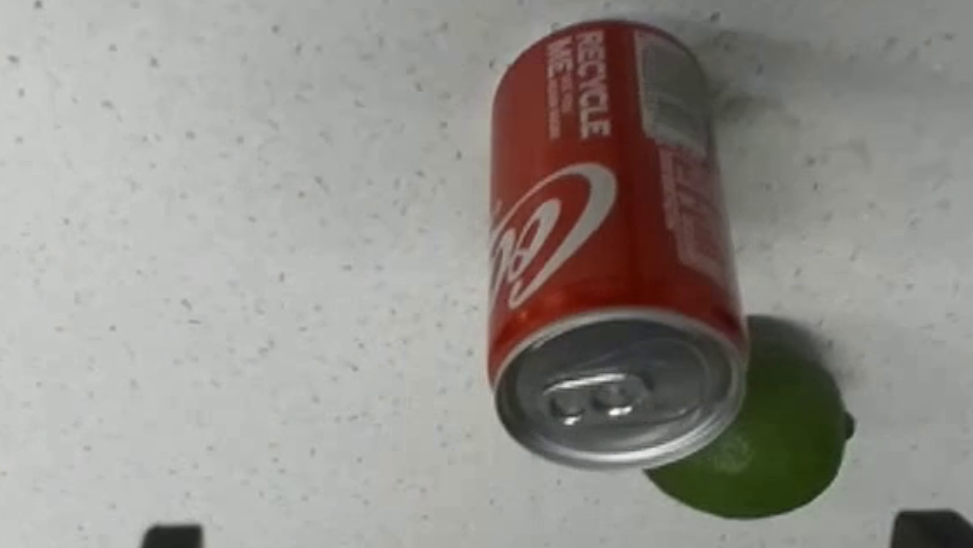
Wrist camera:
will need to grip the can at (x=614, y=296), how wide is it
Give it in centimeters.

5.3 cm

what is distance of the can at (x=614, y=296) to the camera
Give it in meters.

0.261 m

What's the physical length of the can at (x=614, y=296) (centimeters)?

11.1 cm

